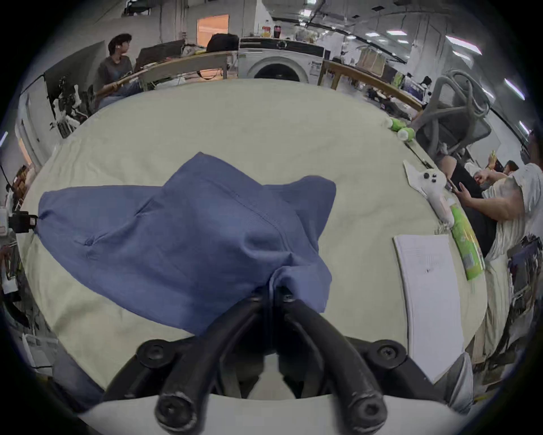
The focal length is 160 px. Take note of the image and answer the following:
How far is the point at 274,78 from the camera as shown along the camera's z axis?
2.911ft

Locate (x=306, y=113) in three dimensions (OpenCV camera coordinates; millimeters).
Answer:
(83, -247, 327)

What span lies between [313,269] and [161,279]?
125mm

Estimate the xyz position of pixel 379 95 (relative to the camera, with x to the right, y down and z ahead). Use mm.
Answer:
(3375, -3820, 3286)

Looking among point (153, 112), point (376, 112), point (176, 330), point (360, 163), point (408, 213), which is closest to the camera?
point (176, 330)

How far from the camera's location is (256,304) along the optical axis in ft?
0.272

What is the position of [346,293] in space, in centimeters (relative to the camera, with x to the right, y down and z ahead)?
(6.7, 6.8, 12.4)

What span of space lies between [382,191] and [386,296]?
0.152m

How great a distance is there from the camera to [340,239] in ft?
0.504

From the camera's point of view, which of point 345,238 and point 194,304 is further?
point 345,238

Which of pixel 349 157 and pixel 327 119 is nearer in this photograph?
pixel 349 157

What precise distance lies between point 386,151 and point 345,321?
0.359m

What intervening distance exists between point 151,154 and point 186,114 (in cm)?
16.2

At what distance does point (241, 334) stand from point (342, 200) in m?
0.175

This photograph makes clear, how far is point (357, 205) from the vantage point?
18.1cm

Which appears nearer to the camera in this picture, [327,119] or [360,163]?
[360,163]

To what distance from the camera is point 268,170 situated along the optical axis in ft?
0.647

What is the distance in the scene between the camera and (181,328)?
0.305 ft

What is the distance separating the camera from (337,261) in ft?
0.463

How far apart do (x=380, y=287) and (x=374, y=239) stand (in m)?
0.055

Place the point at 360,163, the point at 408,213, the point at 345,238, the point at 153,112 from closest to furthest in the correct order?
1. the point at 345,238
2. the point at 408,213
3. the point at 360,163
4. the point at 153,112

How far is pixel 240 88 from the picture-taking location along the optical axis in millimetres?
450

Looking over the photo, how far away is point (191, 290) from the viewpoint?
0.107 metres
